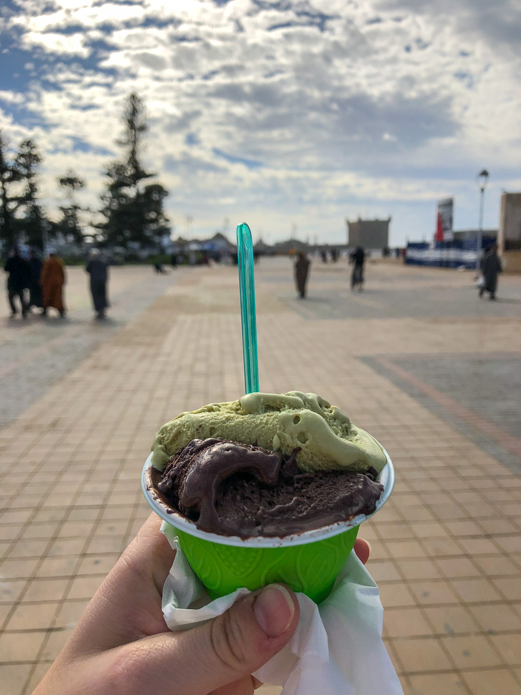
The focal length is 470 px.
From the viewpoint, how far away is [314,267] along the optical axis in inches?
1499

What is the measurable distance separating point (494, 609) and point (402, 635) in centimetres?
56

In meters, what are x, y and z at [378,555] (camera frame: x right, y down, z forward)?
(0.73, 1.29, 2.92)

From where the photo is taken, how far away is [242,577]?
4.10 ft

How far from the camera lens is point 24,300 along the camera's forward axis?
12617 mm

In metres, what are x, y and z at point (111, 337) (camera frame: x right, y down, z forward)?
(-3.13, -0.20, 9.84)

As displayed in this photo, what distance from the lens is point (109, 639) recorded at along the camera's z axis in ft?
4.42

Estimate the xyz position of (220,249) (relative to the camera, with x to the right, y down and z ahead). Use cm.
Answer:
(-471, -1142, 5491)

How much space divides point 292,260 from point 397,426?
5340 cm

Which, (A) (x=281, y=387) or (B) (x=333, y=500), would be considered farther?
(A) (x=281, y=387)

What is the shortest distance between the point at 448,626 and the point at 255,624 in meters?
1.70

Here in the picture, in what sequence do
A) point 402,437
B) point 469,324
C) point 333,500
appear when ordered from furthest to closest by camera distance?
point 469,324 → point 402,437 → point 333,500

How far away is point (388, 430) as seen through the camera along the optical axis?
186 inches

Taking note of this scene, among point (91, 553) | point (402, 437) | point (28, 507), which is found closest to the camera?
point (91, 553)

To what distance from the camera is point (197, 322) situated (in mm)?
11680

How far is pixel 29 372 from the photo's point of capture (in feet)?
23.9

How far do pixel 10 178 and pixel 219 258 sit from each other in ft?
83.4

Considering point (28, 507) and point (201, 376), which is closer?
point (28, 507)

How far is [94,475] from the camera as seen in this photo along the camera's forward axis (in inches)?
155

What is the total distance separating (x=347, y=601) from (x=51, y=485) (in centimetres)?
315

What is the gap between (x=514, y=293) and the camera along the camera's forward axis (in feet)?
54.0

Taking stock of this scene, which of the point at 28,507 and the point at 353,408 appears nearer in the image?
the point at 28,507

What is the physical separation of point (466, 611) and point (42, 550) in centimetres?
255
